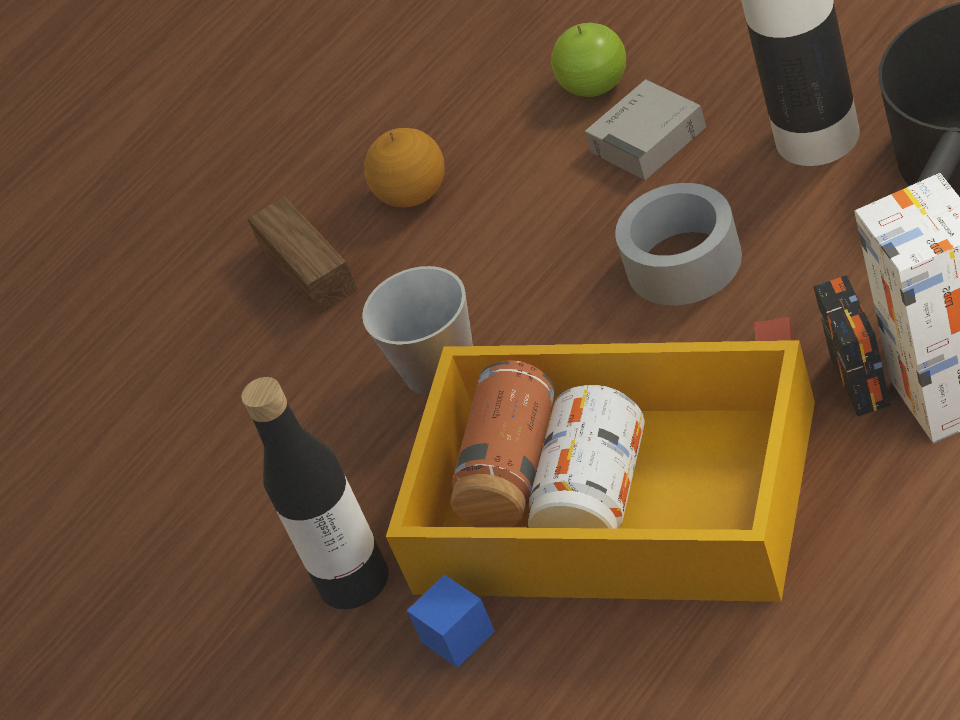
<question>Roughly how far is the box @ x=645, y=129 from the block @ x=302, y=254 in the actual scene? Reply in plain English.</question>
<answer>A string stretched from the box @ x=645, y=129 to the block @ x=302, y=254 would measure 33 cm.</answer>
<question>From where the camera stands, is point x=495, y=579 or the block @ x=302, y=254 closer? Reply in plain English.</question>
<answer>Between the block @ x=302, y=254 and point x=495, y=579, the nearer to the camera turns out to be point x=495, y=579.</answer>
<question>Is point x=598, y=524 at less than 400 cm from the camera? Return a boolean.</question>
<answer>true</answer>
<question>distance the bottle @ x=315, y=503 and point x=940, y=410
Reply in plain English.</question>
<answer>The estimated distance from point x=940, y=410 to the bottle @ x=315, y=503 is 49 cm.</answer>
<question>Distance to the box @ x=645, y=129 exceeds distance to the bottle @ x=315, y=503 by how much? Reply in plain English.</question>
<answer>The box @ x=645, y=129 is more remote from the camera than the bottle @ x=315, y=503 by 35 cm.</answer>
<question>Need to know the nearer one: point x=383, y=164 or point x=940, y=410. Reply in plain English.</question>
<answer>Looking at point x=383, y=164 and point x=940, y=410, what sits nearer the lens is point x=940, y=410.</answer>
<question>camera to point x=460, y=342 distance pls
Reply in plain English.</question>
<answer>The range from the camera to point x=460, y=342 is 201 cm.</answer>
